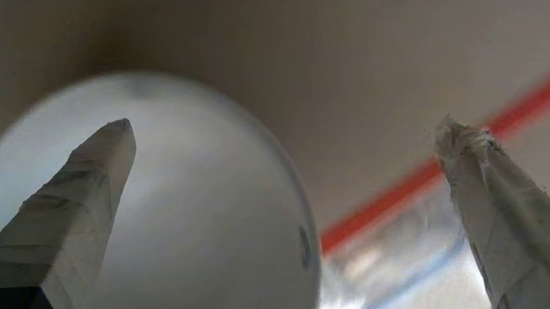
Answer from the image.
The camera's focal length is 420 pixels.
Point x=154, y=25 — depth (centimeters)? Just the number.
20.0
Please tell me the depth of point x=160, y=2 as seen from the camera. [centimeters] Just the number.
19.8
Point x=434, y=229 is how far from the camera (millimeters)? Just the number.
354
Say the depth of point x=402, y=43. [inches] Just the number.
7.6
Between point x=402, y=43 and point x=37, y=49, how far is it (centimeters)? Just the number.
17.6
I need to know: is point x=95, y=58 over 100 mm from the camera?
Yes
